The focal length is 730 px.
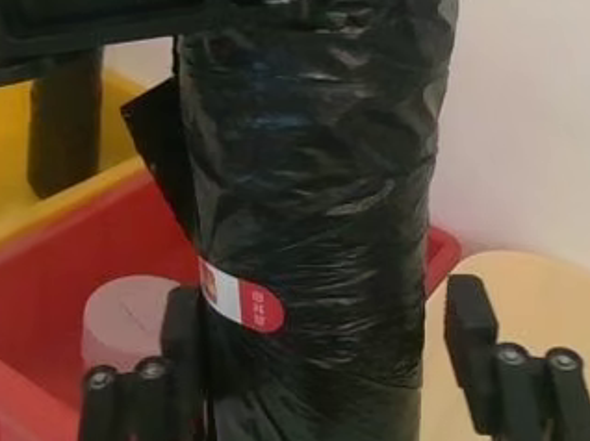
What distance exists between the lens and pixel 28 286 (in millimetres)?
364

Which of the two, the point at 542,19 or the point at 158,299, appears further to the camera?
the point at 542,19

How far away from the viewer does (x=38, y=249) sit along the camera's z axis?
360 millimetres

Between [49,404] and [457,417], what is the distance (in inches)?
8.60

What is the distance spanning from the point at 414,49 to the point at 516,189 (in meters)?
0.31

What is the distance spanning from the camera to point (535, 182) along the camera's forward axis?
408 millimetres

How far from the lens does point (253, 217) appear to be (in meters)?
0.14

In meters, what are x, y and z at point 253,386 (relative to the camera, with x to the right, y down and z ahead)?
(-0.008, 0.034, 0.153)

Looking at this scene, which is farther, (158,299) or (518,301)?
(518,301)

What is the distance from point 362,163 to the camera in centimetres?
12.8

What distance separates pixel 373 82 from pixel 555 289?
0.33m

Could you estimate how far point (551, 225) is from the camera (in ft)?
1.36

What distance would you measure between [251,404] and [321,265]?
0.04m

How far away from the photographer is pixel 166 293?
0.32 metres

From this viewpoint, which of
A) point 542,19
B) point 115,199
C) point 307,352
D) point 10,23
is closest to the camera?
point 10,23

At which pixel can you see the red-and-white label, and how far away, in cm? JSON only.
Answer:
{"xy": [240, 302], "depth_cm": 14.6}

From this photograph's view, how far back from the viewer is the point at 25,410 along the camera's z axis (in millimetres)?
280

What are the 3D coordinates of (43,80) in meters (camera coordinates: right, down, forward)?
(-0.155, -0.086, 0.444)
